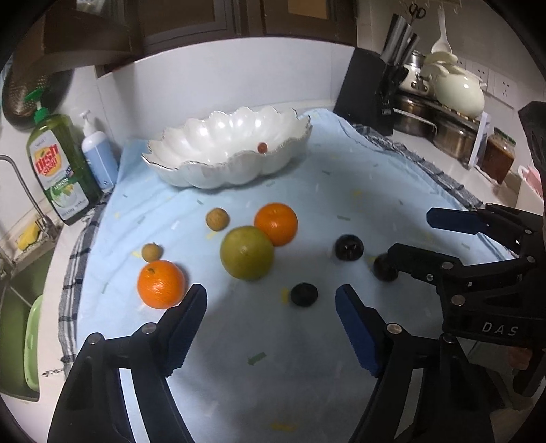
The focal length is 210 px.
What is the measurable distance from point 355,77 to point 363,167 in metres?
0.283

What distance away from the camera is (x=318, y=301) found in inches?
6.60

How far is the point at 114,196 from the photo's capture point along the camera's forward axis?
0.312 metres

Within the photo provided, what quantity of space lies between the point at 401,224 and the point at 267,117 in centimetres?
33.4

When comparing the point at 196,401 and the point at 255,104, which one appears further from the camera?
the point at 255,104

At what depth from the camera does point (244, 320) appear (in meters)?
0.161

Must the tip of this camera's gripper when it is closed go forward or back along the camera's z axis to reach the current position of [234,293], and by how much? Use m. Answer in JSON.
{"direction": "forward", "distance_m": 0.049}

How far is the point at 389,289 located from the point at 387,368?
13.8cm

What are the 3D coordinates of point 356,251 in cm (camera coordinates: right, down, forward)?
(8.0, 1.9, 18.5)

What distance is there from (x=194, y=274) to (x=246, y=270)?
6.1 centimetres

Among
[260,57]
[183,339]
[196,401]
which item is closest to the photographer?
[183,339]

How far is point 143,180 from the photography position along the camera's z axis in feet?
1.150

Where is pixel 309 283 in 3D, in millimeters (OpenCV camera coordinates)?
(34, 46, 181)

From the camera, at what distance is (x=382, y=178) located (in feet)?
0.958

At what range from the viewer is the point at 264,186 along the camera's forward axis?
0.948ft

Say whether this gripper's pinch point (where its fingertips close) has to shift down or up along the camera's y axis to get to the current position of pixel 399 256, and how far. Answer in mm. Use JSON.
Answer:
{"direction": "up", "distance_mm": 18}

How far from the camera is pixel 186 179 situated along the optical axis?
246 millimetres

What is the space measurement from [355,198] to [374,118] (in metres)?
0.312

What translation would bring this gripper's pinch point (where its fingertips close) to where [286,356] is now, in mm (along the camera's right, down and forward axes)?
(12, 59, 6)

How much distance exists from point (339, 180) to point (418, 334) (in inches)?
9.03

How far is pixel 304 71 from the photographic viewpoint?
0.433 m

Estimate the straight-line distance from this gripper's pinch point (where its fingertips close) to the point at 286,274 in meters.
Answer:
0.061

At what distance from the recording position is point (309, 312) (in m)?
0.162

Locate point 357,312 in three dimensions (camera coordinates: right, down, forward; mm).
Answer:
(39, 36, 82)

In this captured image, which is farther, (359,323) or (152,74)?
(152,74)

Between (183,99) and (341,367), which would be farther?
(183,99)

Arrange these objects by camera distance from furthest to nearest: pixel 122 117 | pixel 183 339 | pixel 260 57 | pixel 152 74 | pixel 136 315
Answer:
pixel 260 57 → pixel 122 117 → pixel 152 74 → pixel 136 315 → pixel 183 339
